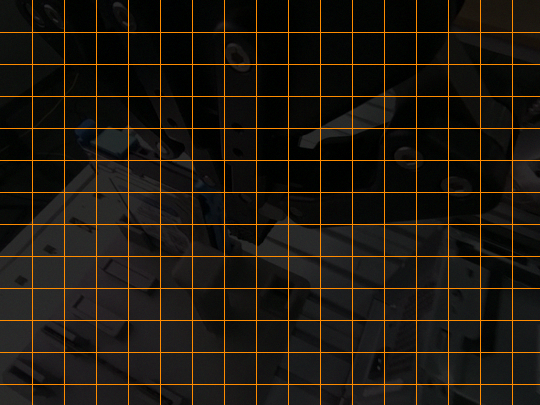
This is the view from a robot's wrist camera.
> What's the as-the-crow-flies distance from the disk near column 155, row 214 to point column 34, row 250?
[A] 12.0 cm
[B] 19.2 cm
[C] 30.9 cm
[B]
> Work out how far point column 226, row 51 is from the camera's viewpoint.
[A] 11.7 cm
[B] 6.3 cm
[B]
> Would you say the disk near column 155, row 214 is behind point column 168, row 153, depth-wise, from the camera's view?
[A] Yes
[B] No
[A]
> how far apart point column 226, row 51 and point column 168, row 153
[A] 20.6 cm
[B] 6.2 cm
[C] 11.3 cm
[B]
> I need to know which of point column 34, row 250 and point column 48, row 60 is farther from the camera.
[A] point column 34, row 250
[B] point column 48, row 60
[B]
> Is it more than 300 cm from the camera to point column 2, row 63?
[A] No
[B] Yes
[A]
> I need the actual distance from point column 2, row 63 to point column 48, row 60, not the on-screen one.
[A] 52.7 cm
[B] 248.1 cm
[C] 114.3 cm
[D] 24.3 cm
[D]
